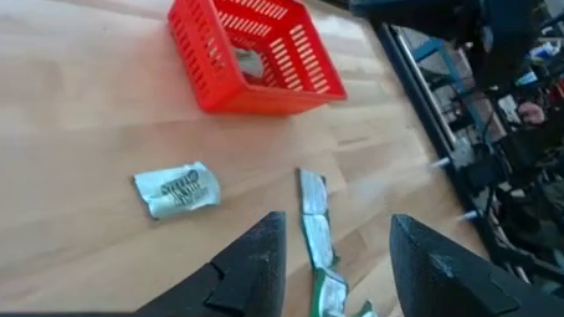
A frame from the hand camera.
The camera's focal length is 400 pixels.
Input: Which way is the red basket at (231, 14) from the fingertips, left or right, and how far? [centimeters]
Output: About 7.9 cm left, I think.
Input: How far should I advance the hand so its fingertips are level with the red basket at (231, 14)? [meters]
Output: Estimated 0.288 m.
